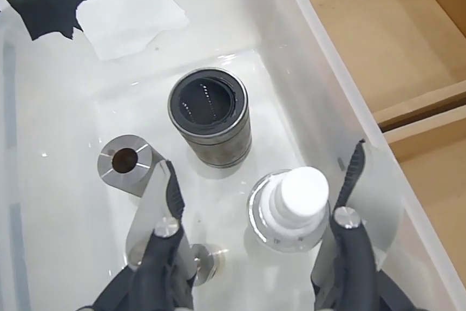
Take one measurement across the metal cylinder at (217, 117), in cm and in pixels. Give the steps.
Real size ≈ 4.8 cm
Edges: (172, 122), (248, 115)
Apparent size = sqrt((248 - 172)^2 + (122 - 115)^2) = 76 px
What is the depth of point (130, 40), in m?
0.209
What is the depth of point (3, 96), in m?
0.150
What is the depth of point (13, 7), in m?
0.155
